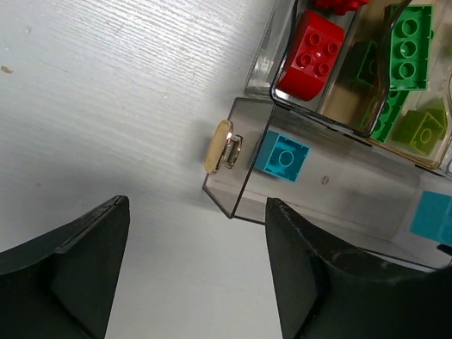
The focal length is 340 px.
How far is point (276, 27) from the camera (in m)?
0.23
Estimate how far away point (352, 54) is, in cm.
27.4
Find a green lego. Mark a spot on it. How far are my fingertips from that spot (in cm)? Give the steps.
Where the fingertips would meet: at (195, 204), depth ~ 14.9 cm
Green lego: at (417, 129), depth ~ 28.7 cm
Forward = object depth - fingertip depth = 28.7 - 14.9 = 13.8 cm
Right of the fingertips ~ 18.6 cm
Down from the fingertips ~ -4.9 cm
Straight-line distance = sqrt(forward**2 + right**2 + down**2) = sqrt(13.8**2 + 18.6**2 + (-4.9)**2) = 23.7 cm
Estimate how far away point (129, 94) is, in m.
0.24
